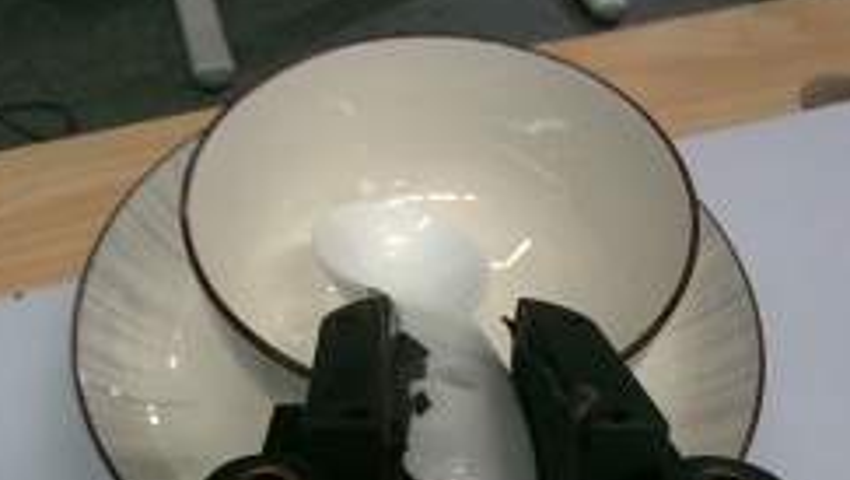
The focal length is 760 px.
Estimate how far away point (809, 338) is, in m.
0.234
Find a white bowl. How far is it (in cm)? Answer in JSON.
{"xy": [466, 127], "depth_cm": 20.8}
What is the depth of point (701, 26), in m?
0.364
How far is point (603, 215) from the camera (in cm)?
19.1
